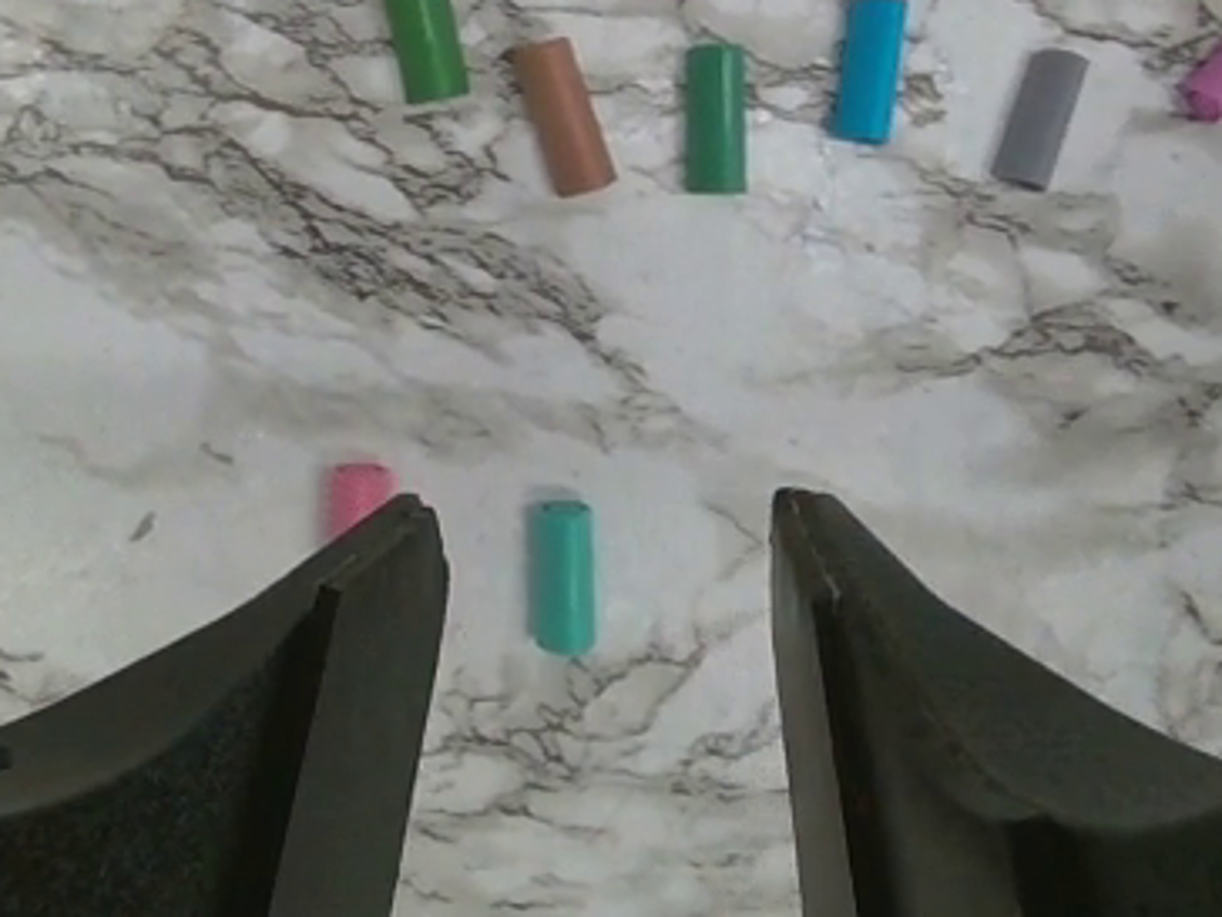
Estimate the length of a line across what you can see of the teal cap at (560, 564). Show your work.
Actual span ≈ 3.4 cm
Endpoints: (560, 498), (560, 656)
Apparent span = 656 - 498 = 158 px
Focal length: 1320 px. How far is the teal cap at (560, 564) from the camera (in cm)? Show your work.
Depth = focal length × actual span / apparent span = 1320 × 3.4 / 158 = 28.4 cm
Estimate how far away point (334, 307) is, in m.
0.260
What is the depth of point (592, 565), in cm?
28.3
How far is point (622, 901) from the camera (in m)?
0.296
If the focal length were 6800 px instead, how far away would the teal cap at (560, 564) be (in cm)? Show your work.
Depth = focal length × actual span / apparent span = 6800 × 3.4 / 158 = 146.3 cm
